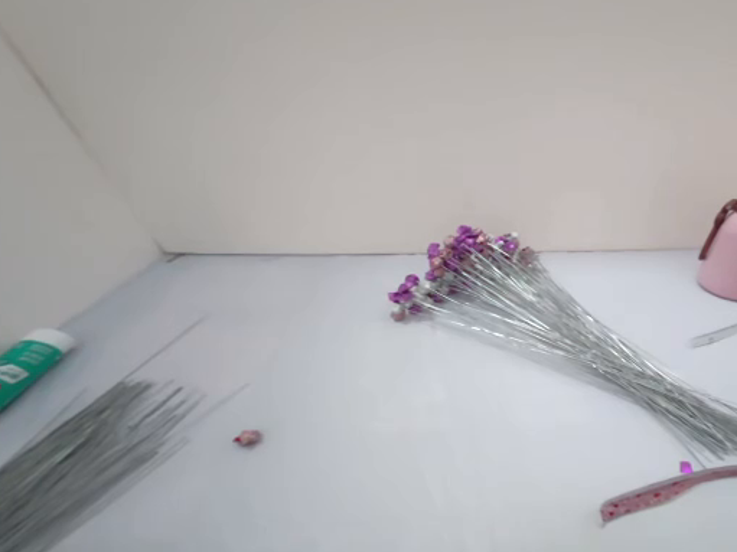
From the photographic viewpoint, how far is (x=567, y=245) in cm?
68.2

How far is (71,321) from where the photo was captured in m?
0.493

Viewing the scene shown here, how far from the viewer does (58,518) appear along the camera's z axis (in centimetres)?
29.6

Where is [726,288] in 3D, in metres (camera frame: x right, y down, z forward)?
(0.341, 0.012, 0.361)

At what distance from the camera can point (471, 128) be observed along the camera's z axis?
1.394 metres

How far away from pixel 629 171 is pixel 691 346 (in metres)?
0.792

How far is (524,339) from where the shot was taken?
1.139 ft

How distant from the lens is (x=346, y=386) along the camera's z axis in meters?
0.345

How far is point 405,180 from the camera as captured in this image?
1064 millimetres

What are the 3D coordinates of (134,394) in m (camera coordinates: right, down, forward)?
(-0.163, 0.118, 0.381)

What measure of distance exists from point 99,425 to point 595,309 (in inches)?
15.62

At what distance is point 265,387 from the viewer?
0.360 metres

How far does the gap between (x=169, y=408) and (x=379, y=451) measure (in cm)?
16.0

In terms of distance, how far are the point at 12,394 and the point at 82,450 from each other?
105mm

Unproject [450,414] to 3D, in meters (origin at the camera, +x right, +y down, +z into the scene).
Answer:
(0.056, 0.128, 0.299)

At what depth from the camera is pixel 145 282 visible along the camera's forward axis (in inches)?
21.33
